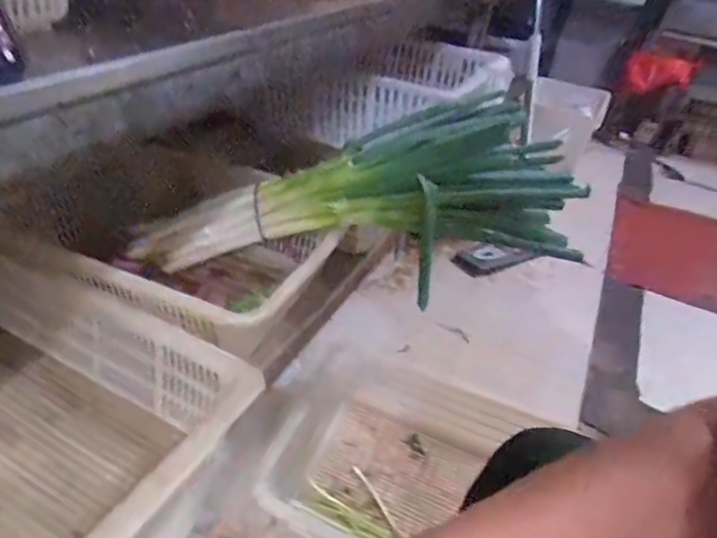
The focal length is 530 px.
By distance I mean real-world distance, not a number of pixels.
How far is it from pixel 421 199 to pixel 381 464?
20.30 inches

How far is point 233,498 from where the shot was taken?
92.1 centimetres

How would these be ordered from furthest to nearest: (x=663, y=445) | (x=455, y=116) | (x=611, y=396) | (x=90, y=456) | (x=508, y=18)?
(x=508, y=18) > (x=611, y=396) > (x=455, y=116) > (x=90, y=456) > (x=663, y=445)

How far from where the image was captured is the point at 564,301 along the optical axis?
4.947ft

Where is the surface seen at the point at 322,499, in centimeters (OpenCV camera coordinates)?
(-6.4, 41.0, 93.6)

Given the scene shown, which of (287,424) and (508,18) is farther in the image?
(508,18)

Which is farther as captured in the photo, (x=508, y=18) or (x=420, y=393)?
(x=508, y=18)

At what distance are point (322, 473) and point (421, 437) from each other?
0.223 m

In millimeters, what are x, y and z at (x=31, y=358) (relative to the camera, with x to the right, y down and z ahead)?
(-477, 130, 766)

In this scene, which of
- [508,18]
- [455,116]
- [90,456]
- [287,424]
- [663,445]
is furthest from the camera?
[508,18]

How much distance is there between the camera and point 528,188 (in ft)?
2.553

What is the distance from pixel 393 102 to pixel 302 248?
0.349 m

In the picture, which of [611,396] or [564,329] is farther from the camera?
[564,329]

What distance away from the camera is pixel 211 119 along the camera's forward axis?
0.845 meters

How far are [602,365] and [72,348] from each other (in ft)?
3.794

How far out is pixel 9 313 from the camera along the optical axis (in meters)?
0.752

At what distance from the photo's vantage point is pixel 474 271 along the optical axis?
61.67 inches

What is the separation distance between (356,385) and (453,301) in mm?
485

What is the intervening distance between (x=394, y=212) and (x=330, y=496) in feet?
1.704

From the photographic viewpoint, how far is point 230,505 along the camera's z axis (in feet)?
2.983

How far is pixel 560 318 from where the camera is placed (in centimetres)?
148.5

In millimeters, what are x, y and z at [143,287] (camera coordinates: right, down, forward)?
(-295, 25, 720)

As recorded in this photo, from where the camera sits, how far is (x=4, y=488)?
637mm
